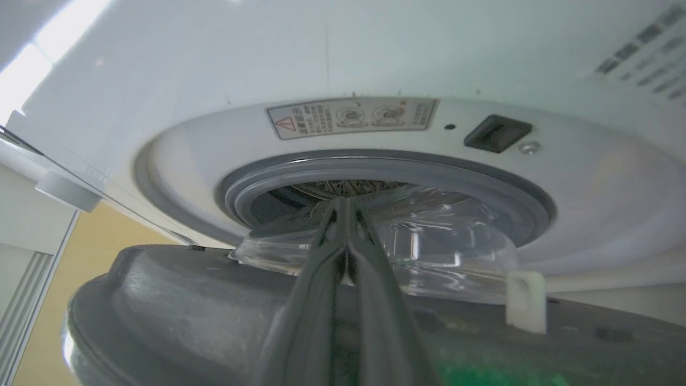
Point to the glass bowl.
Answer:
(439, 252)

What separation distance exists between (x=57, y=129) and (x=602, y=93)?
0.777 ft

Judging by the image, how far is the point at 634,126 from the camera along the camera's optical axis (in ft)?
0.285

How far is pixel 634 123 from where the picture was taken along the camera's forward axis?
8.6 centimetres

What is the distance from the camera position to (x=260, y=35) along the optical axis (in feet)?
0.230

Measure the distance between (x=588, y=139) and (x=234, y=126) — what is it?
0.563ft

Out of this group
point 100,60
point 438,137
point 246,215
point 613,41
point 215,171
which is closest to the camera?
point 613,41

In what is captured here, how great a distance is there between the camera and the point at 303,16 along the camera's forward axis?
0.212ft

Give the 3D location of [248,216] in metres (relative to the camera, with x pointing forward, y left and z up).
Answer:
(0.266, 0.095, -0.027)

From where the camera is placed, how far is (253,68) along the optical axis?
0.262ft

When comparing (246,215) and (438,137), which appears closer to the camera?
(438,137)

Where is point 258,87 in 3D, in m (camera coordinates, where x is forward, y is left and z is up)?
(0.087, 0.028, 0.034)

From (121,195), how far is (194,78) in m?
0.224

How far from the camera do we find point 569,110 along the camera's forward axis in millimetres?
84

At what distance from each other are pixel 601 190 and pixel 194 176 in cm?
27.5

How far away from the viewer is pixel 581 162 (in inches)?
5.36

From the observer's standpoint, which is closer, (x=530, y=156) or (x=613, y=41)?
(x=613, y=41)

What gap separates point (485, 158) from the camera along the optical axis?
14.4 centimetres
